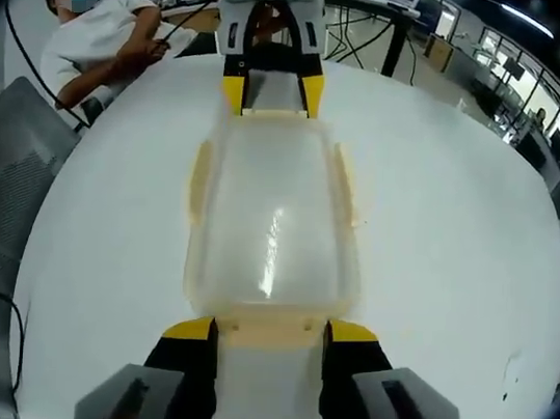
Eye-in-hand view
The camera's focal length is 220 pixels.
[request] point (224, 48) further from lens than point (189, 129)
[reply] No.
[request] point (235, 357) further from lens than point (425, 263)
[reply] No.
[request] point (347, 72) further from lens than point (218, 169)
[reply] Yes.
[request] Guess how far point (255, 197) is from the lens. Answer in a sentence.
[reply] The depth is 15.5 cm.
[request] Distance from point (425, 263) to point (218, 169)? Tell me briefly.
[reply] ~18.5 cm
